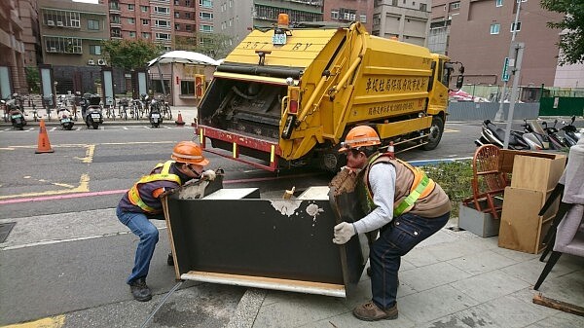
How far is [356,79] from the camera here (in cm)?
658

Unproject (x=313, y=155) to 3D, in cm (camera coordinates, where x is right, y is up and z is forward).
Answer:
(38, 15, 681)

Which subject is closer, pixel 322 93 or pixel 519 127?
pixel 322 93

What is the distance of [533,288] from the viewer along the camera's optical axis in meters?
3.34

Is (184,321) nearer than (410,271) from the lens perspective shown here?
Yes

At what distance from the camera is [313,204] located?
285 centimetres

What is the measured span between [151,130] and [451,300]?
41.3ft

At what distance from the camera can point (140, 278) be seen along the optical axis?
3.36 m

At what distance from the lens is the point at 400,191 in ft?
9.12

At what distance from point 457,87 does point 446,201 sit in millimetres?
9192

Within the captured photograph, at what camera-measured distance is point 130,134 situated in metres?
12.4

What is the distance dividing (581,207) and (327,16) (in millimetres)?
54278

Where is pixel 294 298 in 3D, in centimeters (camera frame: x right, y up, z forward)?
(2, -108, 313)

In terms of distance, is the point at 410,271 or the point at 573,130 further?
the point at 573,130

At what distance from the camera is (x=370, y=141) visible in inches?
108

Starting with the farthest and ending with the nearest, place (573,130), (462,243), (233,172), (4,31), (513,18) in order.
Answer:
1. (513,18)
2. (4,31)
3. (573,130)
4. (233,172)
5. (462,243)

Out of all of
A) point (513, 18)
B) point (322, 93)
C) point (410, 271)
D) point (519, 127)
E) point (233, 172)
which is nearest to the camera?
point (410, 271)

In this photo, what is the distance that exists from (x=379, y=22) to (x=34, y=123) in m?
50.7

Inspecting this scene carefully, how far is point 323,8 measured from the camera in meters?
52.4

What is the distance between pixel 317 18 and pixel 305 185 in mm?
50042

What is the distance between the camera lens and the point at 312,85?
607 cm

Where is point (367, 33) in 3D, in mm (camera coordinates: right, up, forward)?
(1317, 2278, 6793)

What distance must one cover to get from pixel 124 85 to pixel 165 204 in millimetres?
20469
